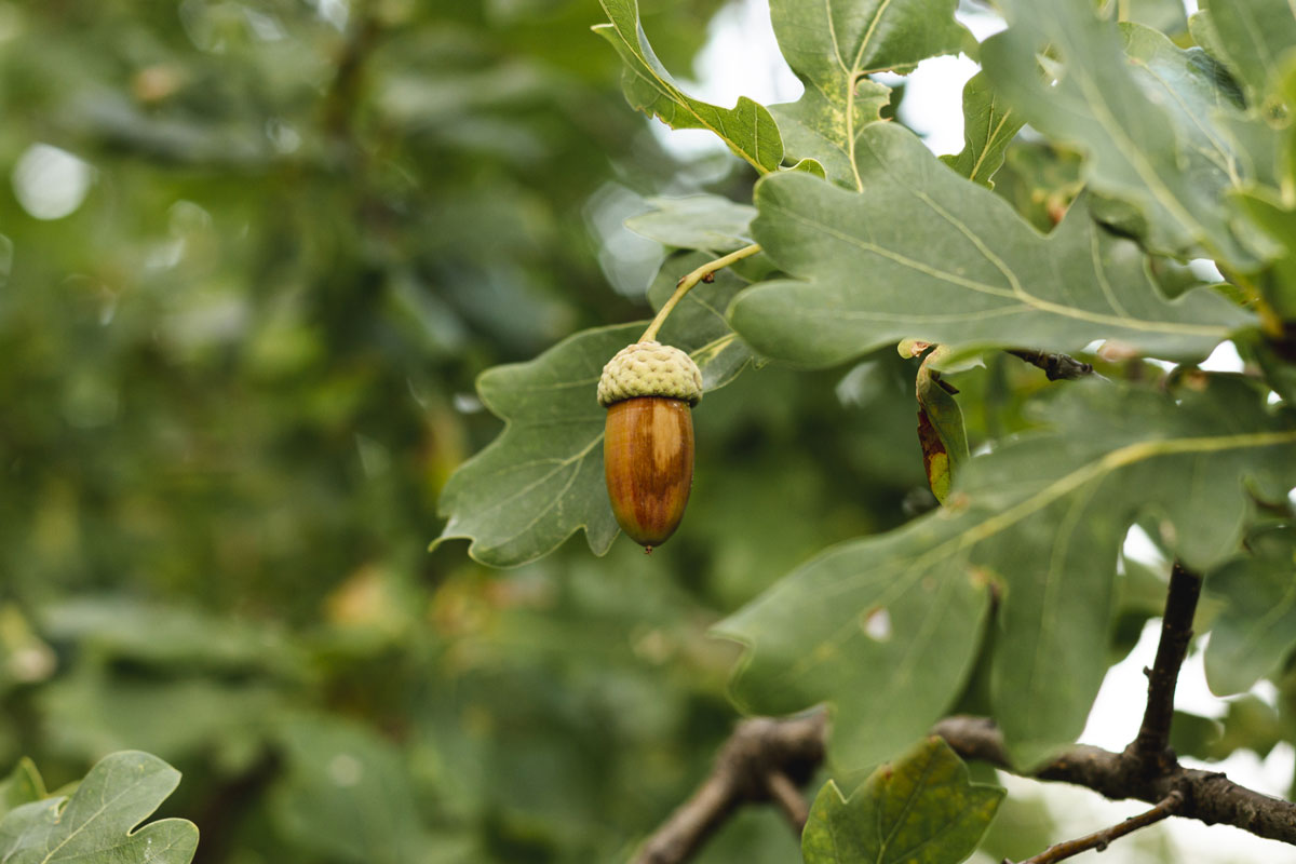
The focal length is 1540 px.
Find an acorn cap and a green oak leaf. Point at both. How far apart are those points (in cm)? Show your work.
Acorn cap: at (649, 375), depth ≈ 24.0 cm
Green oak leaf: at (947, 271), depth ≈ 20.4 cm
Gap in the image plane ≈ 4.1 cm
Depth gap = 24.0 - 20.4 = 3.6 cm
Distance = √(gap in the image plane² + depth gap²) = √(4.1² + 3.6²) = 5.5 cm
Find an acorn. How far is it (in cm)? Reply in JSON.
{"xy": [648, 436], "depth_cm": 24.1}
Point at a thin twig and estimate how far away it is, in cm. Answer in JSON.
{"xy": [1166, 670], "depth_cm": 23.1}
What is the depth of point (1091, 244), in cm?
20.3
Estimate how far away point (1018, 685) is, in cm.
19.4
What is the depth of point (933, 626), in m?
0.19
